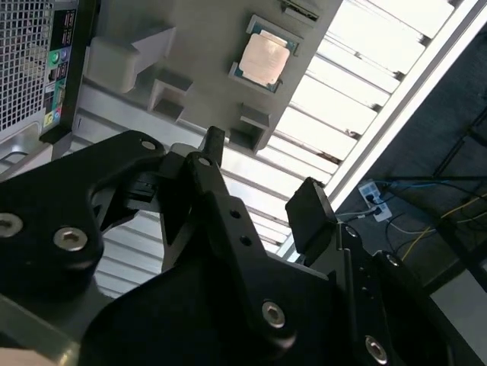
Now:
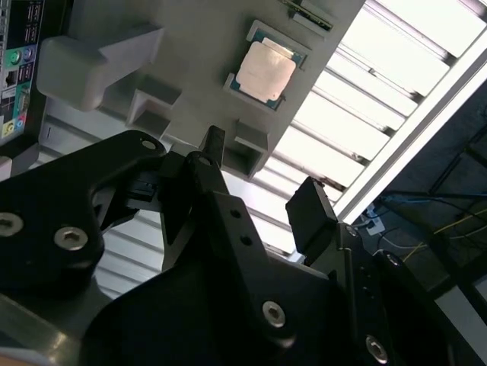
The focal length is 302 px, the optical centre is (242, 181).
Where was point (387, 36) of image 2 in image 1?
[368, 23]
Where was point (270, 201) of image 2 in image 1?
[273, 176]
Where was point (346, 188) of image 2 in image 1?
[341, 161]
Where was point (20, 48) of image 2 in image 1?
[58, 49]
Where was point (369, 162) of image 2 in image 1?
[360, 136]
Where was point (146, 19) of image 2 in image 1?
[161, 19]
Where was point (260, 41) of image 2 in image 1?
[258, 33]
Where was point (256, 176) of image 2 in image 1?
[259, 153]
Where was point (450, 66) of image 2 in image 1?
[426, 46]
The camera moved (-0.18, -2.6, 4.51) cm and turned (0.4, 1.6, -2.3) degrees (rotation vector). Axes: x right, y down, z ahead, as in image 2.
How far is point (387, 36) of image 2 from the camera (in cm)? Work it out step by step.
Match in image 1: (368, 23)
Lens distortion: small
With the camera's turn undone = (368, 23) rotated by (-0.4, -1.6, 2.3) degrees = (364, 32)
Parallax in x = 364 − 387 = -23 px
Pixels from centre = 364 − 242 = 122 px
Depth = (focal length × move right − pixels from centre × move ahead) / parallax = (302 × (-0.18) − 122 × 4.51) / (-23) = (-54.36 − 550.22) / (-23) = -604.58 / (-23) = 26.3 cm
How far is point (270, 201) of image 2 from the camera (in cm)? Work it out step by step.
Match in image 1: (273, 176)
Lens distortion: small
With the camera's turn undone = (273, 176) rotated by (-0.4, -1.6, 2.3) degrees = (265, 179)
Parallax in y = 179 − 201 = -22 px
Pixels from centre = 179 − 181 = -2 px
Depth = (focal length × move down − pixels from centre × move ahead) / parallax = (302 × (-2.6) − (-2) × 4.51) / (-22) = (-785.2 − (-9.02)) / (-22) = -776.18 / (-22) = 35.3 cm
